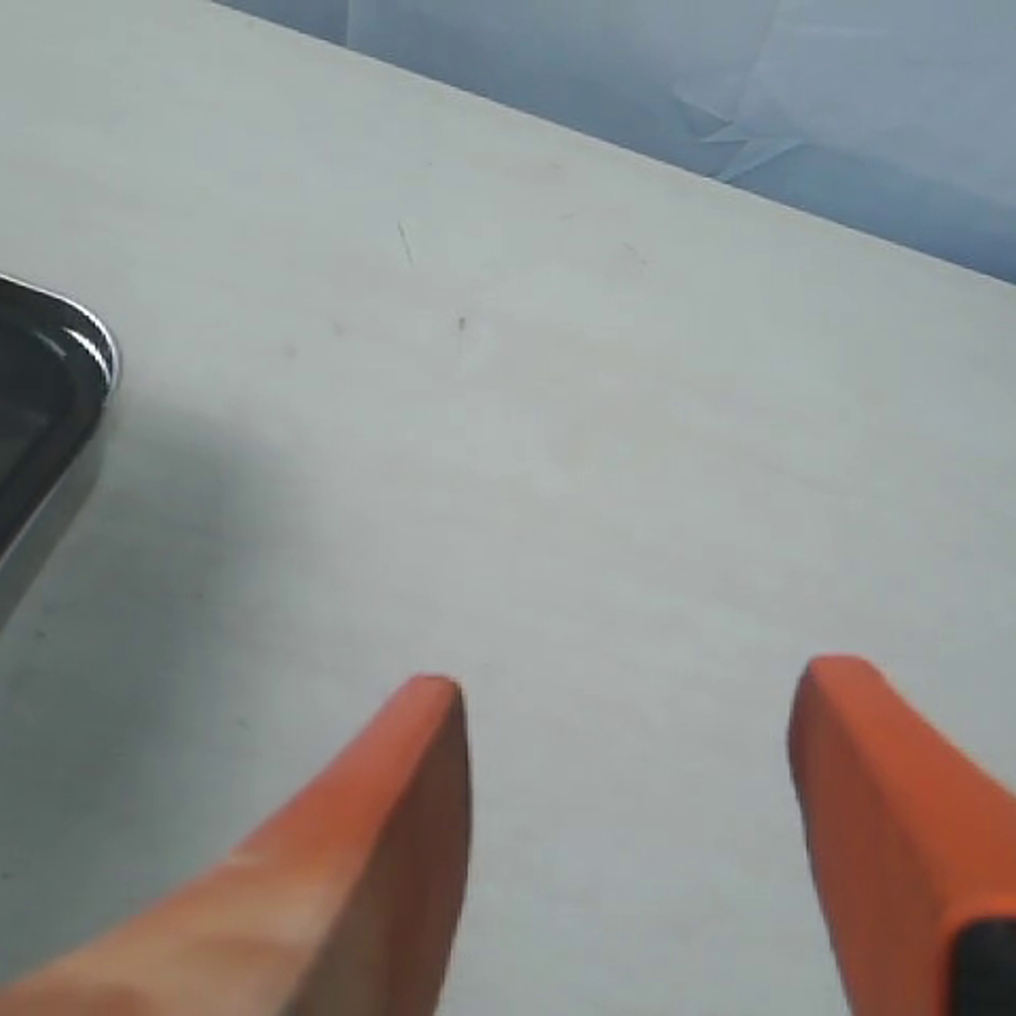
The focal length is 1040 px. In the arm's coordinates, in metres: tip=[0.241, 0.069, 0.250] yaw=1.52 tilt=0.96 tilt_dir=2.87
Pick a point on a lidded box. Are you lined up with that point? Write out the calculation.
Lidded box: at (22, 424)
Spot straight below the gripper: (354, 1004)
Offset right in the image ≈ -0.157 m
Offset up in the image ≈ 0.197 m
Image right, in the arm's axes = (cos(yaw), sin(yaw)) = (cos(1.52), sin(1.52)) = (0.051, 0.999)
Image up, in the arm's axes = (-sin(yaw), cos(yaw)) = (-0.999, 0.051)
Move = offset right × image right + offset up × image up = -0.157 × (0.051, 0.999) + 0.197 × (-0.999, 0.051) = (-0.205, -0.147) m
Target = tip + move = (0.241, 0.069) + (-0.205, -0.147) = (0.036, -0.078) m
Distance to move = √((-0.205)² + (-0.147)²) = 0.252 m
Lined up (within 0.02 m)? 0.252 ≥ 0.02, so no
